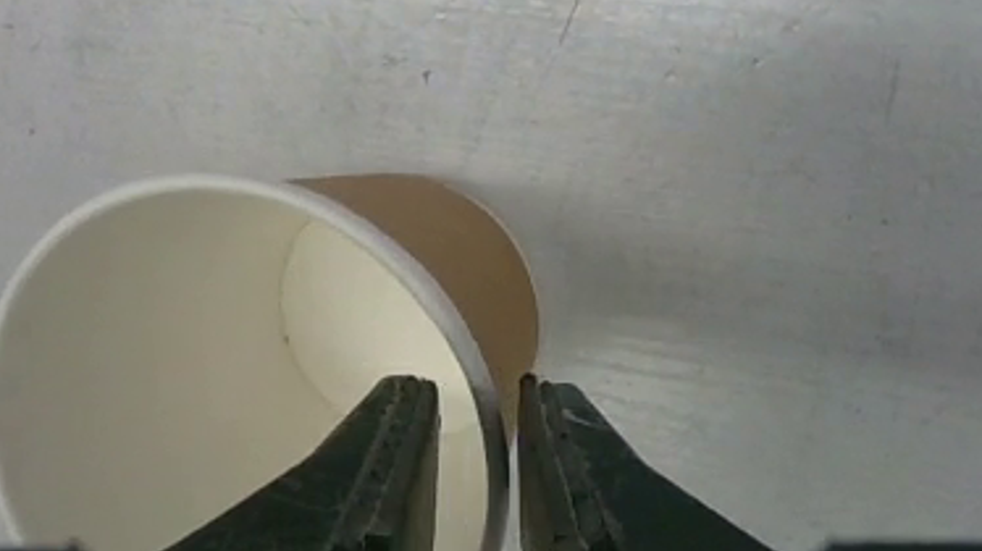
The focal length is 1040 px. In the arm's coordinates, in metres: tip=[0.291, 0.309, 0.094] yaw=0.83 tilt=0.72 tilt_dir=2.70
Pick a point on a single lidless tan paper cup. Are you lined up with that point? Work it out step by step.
Single lidless tan paper cup: at (213, 368)
Where the gripper would land if lowered straight down: (500, 320)
Offset right in the image ≈ -0.065 m
Offset up in the image ≈ -0.020 m
Image right, in the arm's axes = (cos(yaw), sin(yaw)) = (cos(0.83), sin(0.83)) = (0.675, 0.738)
Image up, in the arm's axes = (-sin(yaw), cos(yaw)) = (-0.738, 0.675)
Move = offset right × image right + offset up × image up = -0.065 × (0.675, 0.738) + (-0.020) × (-0.738, 0.675) = (-0.029, -0.061) m
Target = tip + move = (0.291, 0.309) + (-0.029, -0.061) = (0.262, 0.248) m
Length of the move = √((-0.029)² + (-0.061)²) = 0.068 m
Lined up (within 0.02 m)? 0.068 ≥ 0.02, so no
